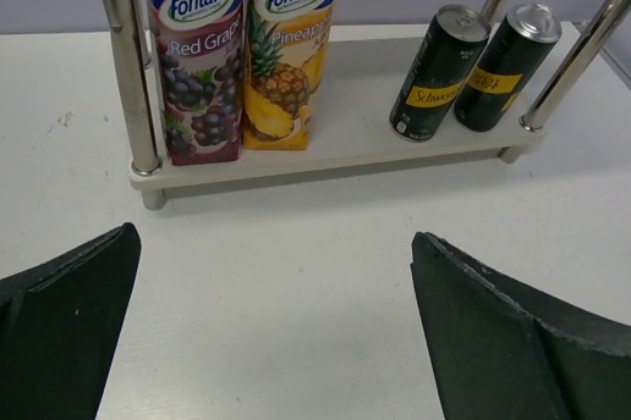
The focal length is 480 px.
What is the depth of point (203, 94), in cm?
41.2
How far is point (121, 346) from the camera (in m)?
0.44
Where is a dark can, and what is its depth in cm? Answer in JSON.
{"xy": [459, 31], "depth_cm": 44.0}
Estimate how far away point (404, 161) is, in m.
0.61
